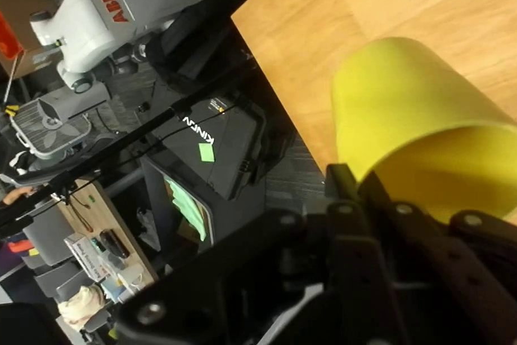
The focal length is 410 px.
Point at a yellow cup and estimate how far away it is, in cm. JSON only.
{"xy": [425, 134], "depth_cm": 13.8}
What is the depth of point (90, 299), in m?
3.09
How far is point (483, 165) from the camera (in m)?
0.18
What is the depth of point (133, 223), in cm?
290.4
